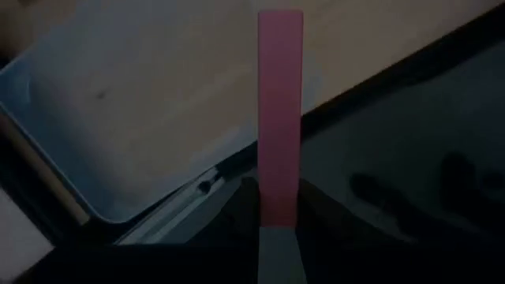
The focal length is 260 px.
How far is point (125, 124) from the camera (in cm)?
23.9
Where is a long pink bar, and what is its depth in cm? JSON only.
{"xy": [281, 110], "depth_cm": 8.9}
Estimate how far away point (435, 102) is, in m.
0.22
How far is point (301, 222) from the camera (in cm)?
8.4
